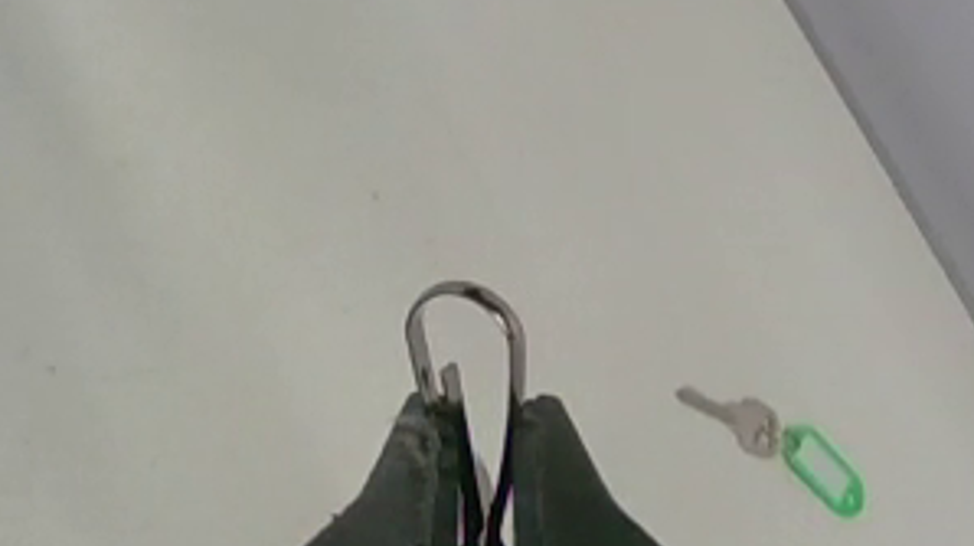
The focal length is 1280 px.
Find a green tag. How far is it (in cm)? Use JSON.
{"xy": [815, 459], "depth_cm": 55.7}
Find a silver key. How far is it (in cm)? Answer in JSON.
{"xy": [750, 423], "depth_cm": 54.6}
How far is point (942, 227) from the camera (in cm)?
68.1
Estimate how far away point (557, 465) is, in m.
0.12
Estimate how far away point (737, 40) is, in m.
0.66
